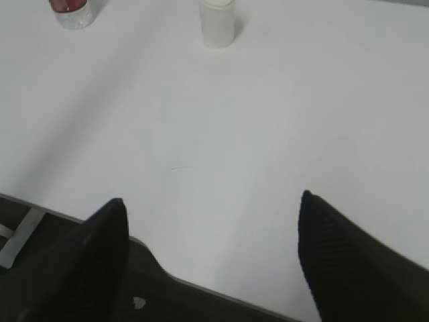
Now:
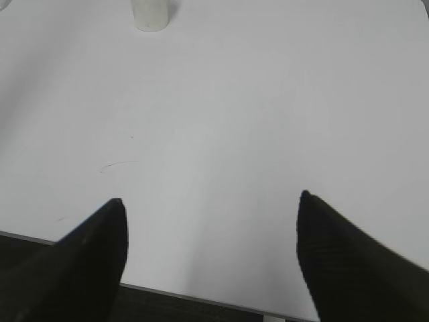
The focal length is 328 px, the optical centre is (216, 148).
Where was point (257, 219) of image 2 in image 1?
hidden
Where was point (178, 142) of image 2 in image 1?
[237, 152]
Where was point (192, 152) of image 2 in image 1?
[250, 163]
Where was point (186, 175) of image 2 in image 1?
[242, 184]
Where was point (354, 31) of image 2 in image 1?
out of view
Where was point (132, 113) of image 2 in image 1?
[196, 123]
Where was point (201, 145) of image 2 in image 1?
[258, 157]
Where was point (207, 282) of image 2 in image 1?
[257, 289]
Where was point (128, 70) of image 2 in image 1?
[194, 82]
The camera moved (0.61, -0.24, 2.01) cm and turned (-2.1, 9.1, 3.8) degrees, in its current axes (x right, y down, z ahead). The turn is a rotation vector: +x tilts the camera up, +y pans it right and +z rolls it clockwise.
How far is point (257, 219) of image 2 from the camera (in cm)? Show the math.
Match in image 1: hidden, so can't triangulate
Estimated depth ≈ 35.8 cm
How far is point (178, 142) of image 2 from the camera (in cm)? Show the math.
Match in image 1: (237, 152)
Lens distortion: small
Corrected for the turn = (237, 152) rotated by (2.1, -9.1, -3.8) degrees = (185, 140)
Shift in x = 185 - 178 = 7 px, too small to triangulate
Estimated depth ≈ 41.0 cm
